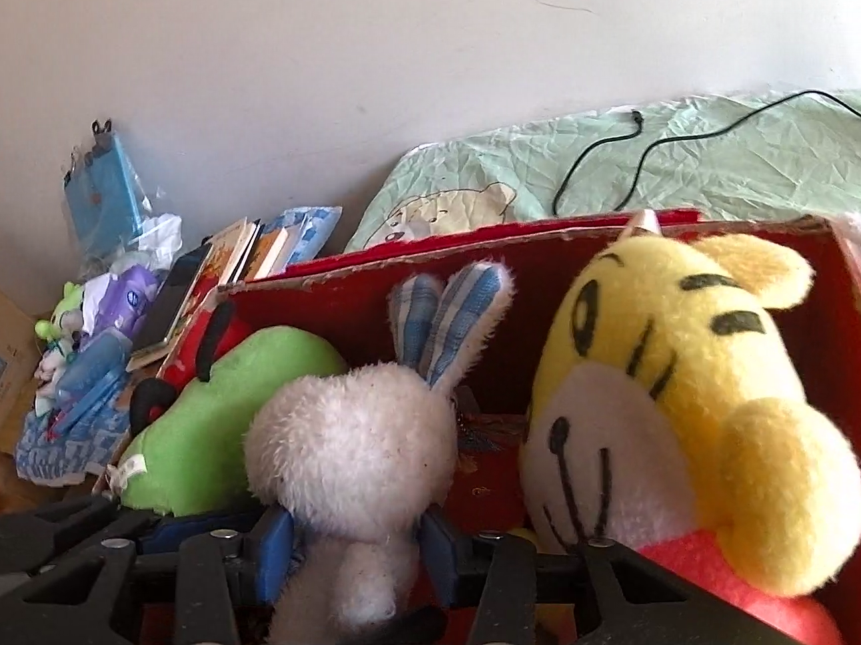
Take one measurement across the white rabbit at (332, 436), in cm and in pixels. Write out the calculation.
Actual size ≈ 5.9 cm
Endpoints: (258, 412), (452, 475)
Size in pixels = √((452 - 258)² + (475 - 412)²) = 204 px
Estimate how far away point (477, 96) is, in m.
0.495
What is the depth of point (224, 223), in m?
0.816
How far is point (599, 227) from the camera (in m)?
0.151
